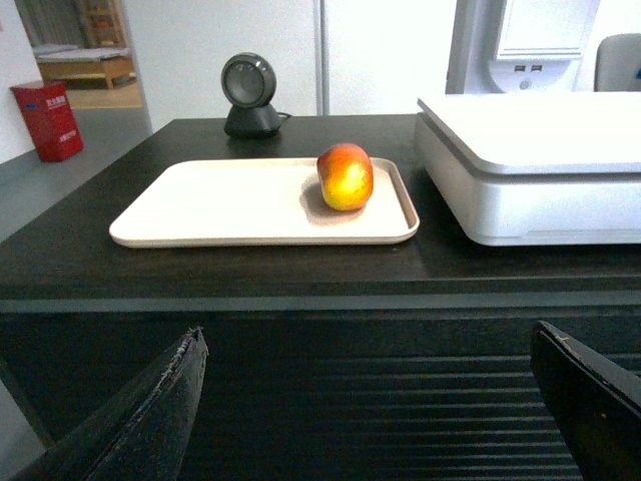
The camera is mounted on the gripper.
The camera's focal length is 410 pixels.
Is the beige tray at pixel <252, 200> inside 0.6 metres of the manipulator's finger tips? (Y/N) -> Y
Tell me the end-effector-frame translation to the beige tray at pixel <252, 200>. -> 0.096 metres to the left, then 0.120 metres down, then 0.360 metres forward
